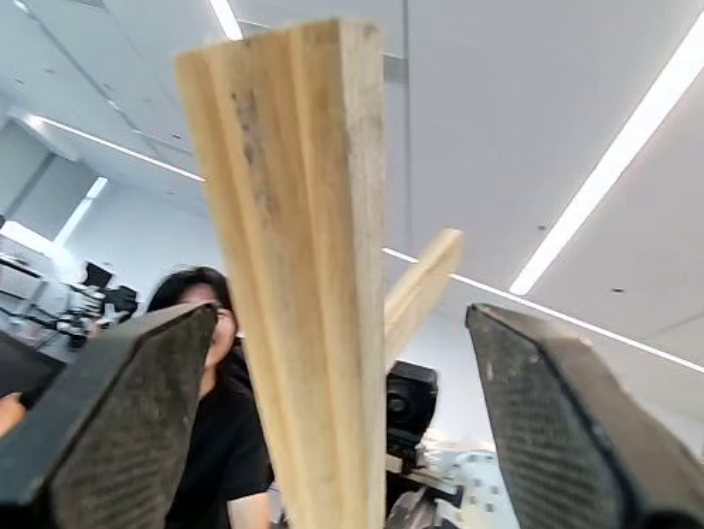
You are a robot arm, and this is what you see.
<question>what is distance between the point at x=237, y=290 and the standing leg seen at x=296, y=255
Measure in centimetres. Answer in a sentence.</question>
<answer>They're about 2.1 centimeters apart.</answer>
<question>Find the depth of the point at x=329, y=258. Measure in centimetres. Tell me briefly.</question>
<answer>Around 8.1 centimeters.</answer>
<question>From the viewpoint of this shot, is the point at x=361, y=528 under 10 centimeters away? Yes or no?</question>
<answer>no</answer>
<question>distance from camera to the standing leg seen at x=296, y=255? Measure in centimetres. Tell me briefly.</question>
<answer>Depth: 8.0 centimeters.</answer>
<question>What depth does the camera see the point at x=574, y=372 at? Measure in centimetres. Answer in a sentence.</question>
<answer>Its depth is about 6.6 centimeters.</answer>
